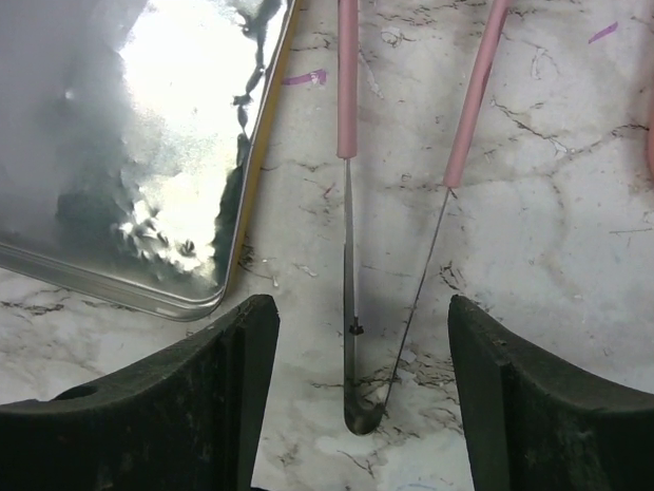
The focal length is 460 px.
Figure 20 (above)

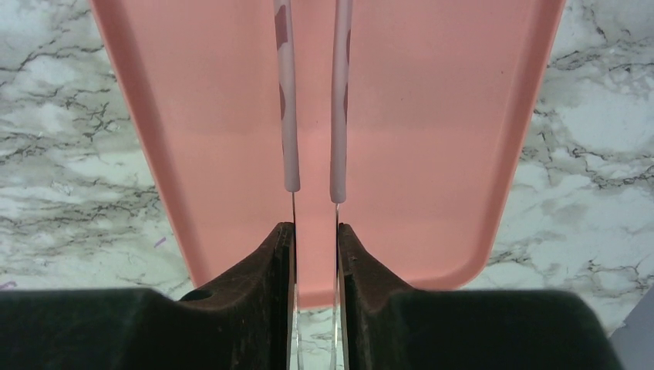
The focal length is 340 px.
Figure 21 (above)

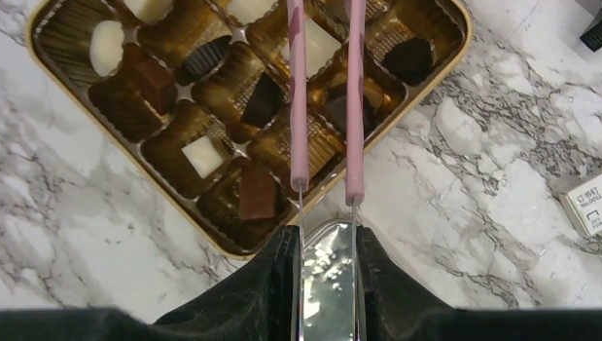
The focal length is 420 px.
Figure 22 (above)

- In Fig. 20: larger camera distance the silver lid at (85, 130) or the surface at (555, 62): the silver lid at (85, 130)
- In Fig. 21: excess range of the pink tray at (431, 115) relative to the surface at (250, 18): 0.038 m
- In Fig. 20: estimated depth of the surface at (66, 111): 0.207 m
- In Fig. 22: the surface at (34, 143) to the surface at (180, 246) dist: 0.126 m
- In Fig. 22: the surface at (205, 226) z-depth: 0.238 m
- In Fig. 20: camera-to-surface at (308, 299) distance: 0.205 m
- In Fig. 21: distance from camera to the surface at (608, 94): 0.209 m
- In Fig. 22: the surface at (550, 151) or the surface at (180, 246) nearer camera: the surface at (550, 151)
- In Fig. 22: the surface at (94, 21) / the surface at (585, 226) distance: 0.323 m
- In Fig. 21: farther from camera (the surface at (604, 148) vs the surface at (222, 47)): the surface at (604, 148)
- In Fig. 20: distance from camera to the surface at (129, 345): 0.224 m
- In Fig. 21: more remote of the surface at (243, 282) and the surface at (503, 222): the surface at (503, 222)
